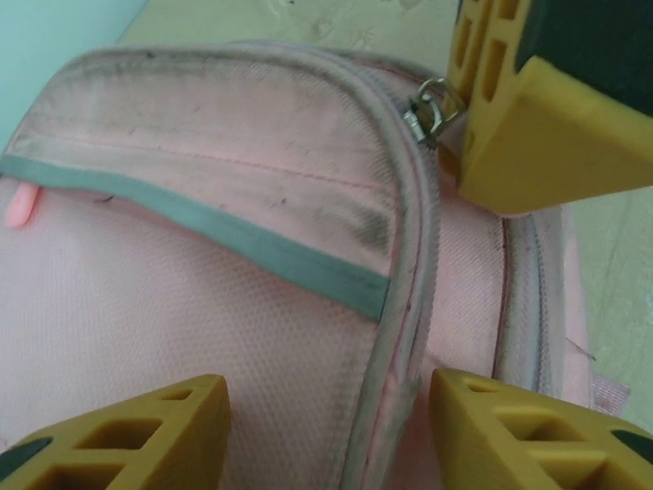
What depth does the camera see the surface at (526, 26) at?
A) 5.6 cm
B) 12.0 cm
A)
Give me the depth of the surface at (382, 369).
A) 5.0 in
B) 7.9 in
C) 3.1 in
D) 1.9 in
C)
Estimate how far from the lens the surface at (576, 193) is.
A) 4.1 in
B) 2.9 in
B)
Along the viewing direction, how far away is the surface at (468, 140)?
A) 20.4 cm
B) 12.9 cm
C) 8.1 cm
C)
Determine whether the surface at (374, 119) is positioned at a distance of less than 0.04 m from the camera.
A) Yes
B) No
B)
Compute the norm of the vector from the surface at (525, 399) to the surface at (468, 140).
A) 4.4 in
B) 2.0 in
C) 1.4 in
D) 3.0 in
B)
